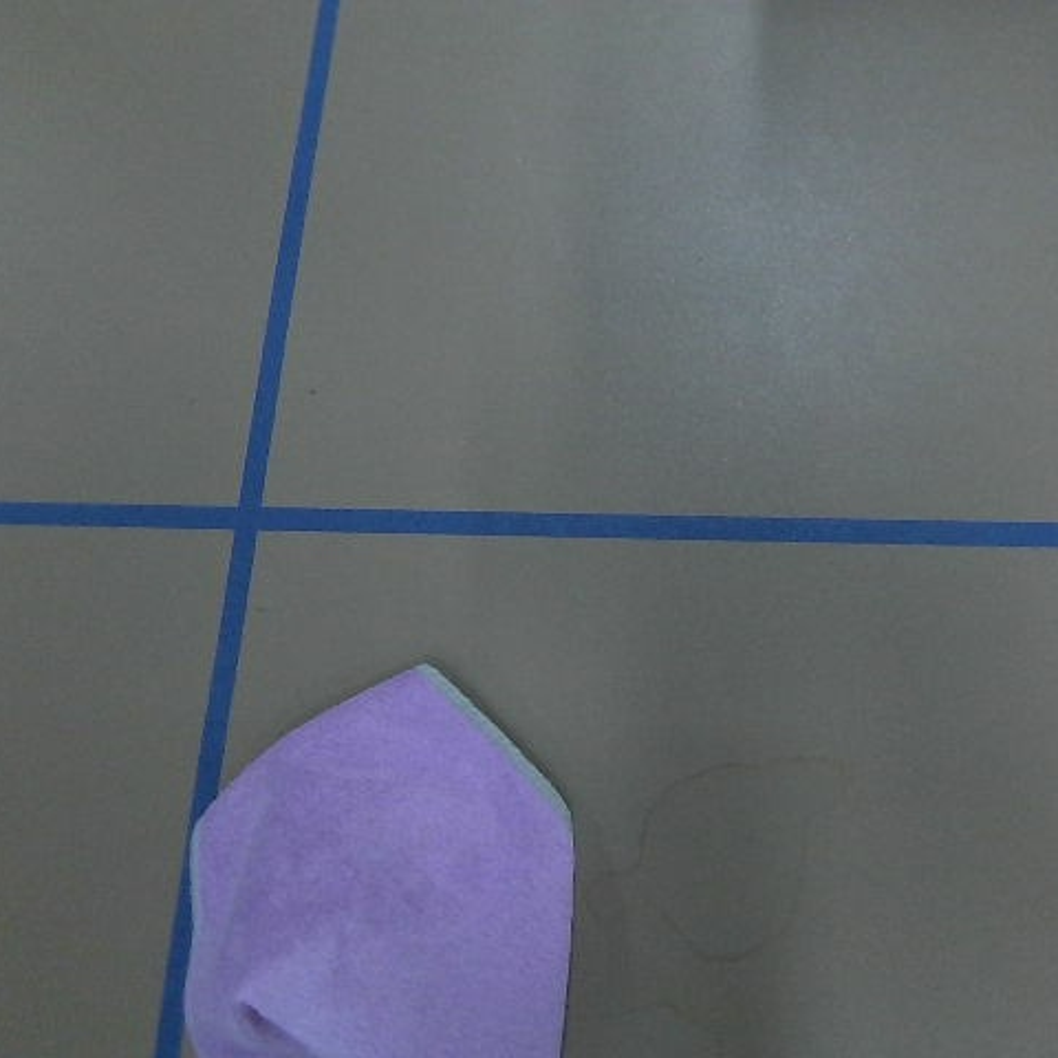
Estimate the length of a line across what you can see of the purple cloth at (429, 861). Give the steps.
Real size ~ 14.5 cm
Endpoints: (192, 861), (571, 861)
Apparent size = 571 - 192 = 379 px
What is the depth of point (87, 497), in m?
0.44
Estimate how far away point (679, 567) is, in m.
0.41
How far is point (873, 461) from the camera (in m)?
0.41
